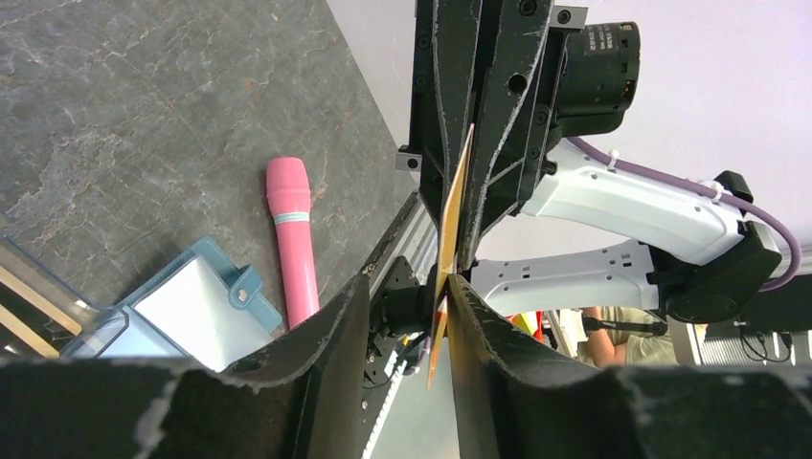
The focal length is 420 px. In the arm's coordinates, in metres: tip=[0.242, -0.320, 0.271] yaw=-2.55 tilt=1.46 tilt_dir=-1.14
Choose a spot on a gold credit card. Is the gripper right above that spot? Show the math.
Gold credit card: pixel (452, 225)
Where the gripper would land: (84, 360)
Error right in the image ≈ 0.005 m
Error up in the image ≈ 0.021 m
Image right, in the arm's axes = (cos(yaw), sin(yaw)) = (cos(-2.55), sin(-2.55)) = (-0.830, -0.558)
Image up, in the arm's axes = (-sin(yaw), cos(yaw)) = (0.558, -0.830)
Move = error right · image right + error up · image up = 0.005 · (-0.830, -0.558) + 0.021 · (0.558, -0.830) = (0.008, -0.020) m
Target = tip + move = (0.242, -0.320) + (0.008, -0.020) = (0.250, -0.340) m
Length of the move = √(0.008² + (-0.020)²) = 0.022 m
Lined up (within 0.02 m)? 0.022 ≥ 0.02, so no
